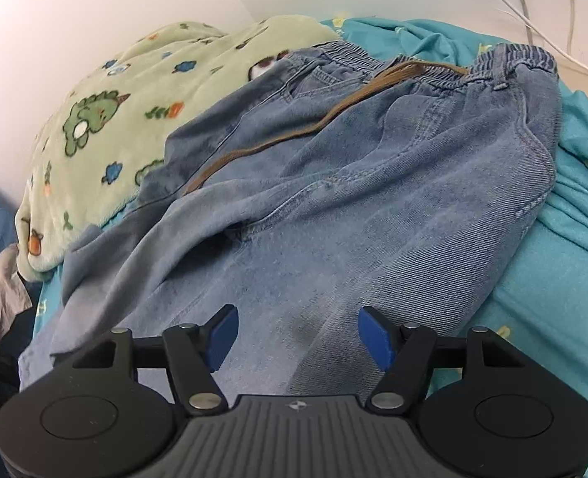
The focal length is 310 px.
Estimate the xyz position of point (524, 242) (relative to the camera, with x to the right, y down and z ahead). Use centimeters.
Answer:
(14.3, 0.3, 15.4)

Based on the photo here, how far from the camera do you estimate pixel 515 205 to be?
0.137 metres

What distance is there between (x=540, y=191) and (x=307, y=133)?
0.739ft

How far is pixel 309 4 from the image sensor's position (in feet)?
2.262

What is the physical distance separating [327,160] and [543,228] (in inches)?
7.47

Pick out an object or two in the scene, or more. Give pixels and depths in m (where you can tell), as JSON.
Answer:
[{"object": "green cartoon-print fleece blanket", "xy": [103, 131], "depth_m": 0.534}, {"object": "teal sheet", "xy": [569, 281]}]

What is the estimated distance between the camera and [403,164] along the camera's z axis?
213 mm

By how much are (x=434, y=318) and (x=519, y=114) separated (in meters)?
0.157

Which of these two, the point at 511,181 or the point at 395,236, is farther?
the point at 395,236

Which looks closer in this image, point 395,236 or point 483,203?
point 483,203

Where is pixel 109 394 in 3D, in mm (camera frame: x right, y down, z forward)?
(-40, 34, 52)

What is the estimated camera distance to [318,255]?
22.6 cm

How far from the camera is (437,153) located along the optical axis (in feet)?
0.662

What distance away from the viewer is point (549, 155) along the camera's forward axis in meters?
0.133

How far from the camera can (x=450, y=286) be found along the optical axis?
0.446 ft

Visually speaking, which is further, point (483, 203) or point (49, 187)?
point (49, 187)

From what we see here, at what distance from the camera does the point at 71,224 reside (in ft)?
1.722

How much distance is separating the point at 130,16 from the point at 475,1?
1.097 m
